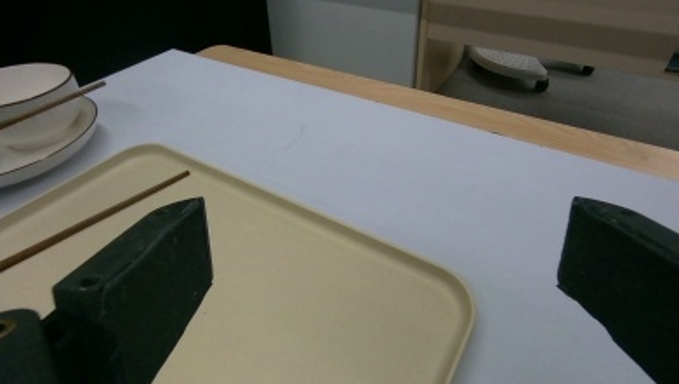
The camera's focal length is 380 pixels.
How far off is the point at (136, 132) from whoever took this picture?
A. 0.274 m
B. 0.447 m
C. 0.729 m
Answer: B
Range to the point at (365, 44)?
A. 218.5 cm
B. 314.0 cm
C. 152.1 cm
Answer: C
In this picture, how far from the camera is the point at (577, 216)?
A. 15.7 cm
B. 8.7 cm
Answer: B
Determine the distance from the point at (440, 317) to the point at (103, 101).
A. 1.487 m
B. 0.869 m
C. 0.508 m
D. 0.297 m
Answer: C
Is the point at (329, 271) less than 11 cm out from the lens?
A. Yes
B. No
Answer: B
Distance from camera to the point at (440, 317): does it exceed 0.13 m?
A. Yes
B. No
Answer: A
